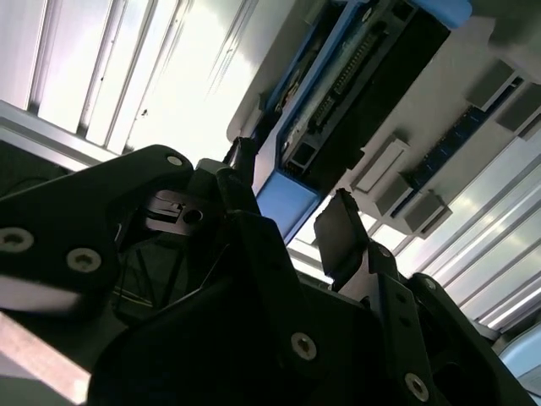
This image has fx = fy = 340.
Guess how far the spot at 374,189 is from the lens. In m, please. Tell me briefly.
Looks like 0.292 m.
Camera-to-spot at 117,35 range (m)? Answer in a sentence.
It's roughly 0.242 m from the lens.
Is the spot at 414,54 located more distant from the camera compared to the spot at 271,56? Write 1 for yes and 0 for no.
0
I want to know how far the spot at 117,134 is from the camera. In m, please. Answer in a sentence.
That's 0.283 m.
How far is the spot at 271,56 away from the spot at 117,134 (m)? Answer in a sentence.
It comes to 0.144 m.
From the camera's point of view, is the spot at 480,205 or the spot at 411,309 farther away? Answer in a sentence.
The spot at 480,205 is the more distant one.
